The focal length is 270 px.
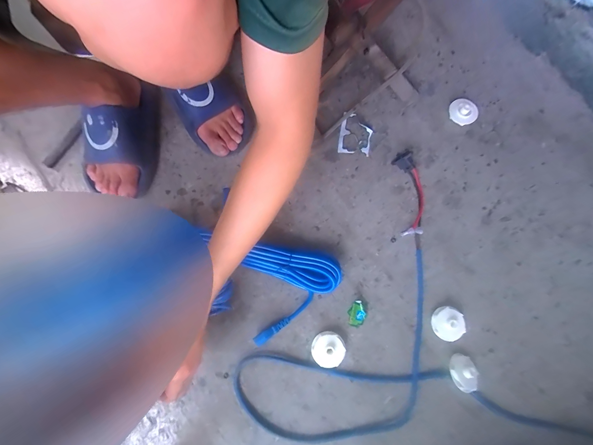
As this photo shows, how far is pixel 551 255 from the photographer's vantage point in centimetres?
50.5

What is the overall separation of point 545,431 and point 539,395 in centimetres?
5.1

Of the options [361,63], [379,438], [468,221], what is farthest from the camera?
[361,63]

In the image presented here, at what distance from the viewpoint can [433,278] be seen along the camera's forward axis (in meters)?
0.49

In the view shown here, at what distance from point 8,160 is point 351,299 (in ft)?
2.31

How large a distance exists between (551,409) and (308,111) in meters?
0.61

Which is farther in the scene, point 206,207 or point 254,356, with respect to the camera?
point 206,207

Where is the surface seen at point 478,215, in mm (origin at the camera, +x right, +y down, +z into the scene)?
(350, -13, 517)

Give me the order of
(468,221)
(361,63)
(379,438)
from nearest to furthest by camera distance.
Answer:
(379,438) → (468,221) → (361,63)

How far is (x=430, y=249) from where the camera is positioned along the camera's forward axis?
1.639ft

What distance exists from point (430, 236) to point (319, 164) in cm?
25.2

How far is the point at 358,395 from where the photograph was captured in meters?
0.45

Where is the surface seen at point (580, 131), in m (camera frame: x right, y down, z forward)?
(0.609, -0.195, 0.575)

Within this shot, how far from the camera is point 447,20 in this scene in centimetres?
61.3

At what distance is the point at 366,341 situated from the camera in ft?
1.52

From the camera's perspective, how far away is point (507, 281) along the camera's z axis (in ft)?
1.62

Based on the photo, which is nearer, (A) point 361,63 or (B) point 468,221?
(B) point 468,221

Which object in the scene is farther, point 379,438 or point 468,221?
point 468,221

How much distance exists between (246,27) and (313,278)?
343 mm

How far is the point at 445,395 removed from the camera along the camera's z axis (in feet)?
1.46

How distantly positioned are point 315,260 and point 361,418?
0.27m

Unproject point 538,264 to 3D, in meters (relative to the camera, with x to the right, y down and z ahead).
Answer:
(0.452, 0.079, 0.500)

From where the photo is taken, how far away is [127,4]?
130mm
